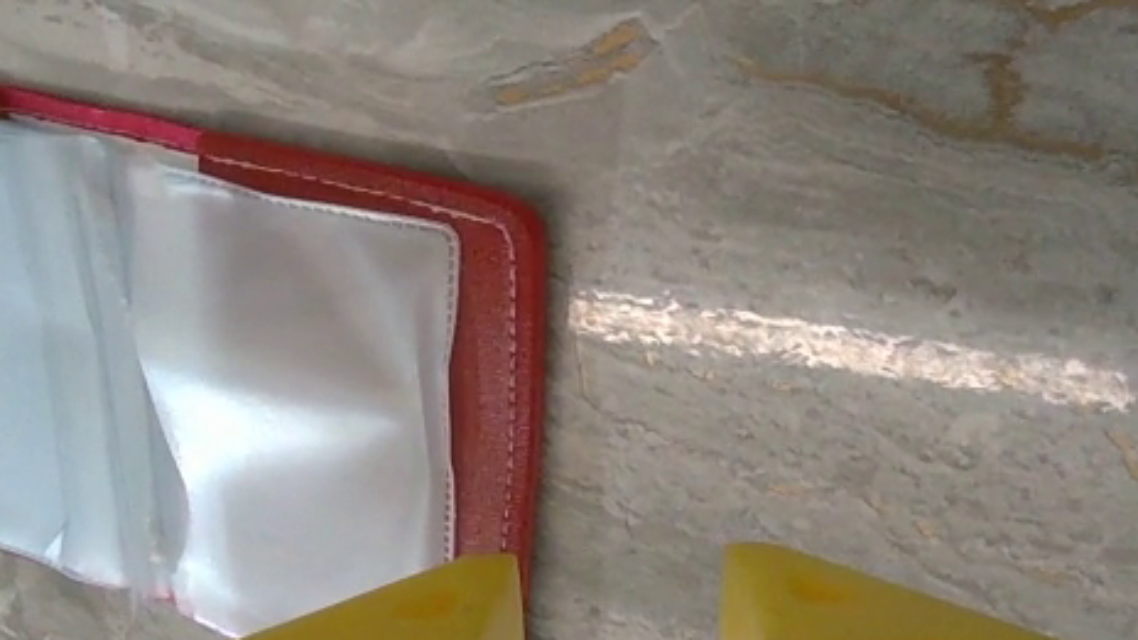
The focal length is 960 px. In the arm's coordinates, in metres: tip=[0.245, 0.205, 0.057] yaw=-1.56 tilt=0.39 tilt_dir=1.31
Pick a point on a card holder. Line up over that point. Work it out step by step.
Card holder: pixel (499, 329)
Going straight down, the gripper lands at: (738, 383)
Error right in the picture ≈ -0.033 m
Error up in the picture ≈ 0.005 m
Picture right, in the arm's axes = (cos(yaw), sin(yaw)) = (cos(-1.56), sin(-1.56)) = (0.011, -1.000)
Picture up, in the arm's axes = (-sin(yaw), cos(yaw)) = (1.000, 0.011)
Move = error right × picture right + error up × picture up = -0.033 × (0.011, -1.000) + 0.005 × (1.000, 0.011) = (0.005, 0.033) m
Target = tip + move = (0.245, 0.205) + (0.005, 0.033) = (0.250, 0.238) m
Length of the move = √(0.005² + 0.033²) = 0.033 m
Lined up already (within 0.02 m)? 0.033 ≥ 0.02, so no
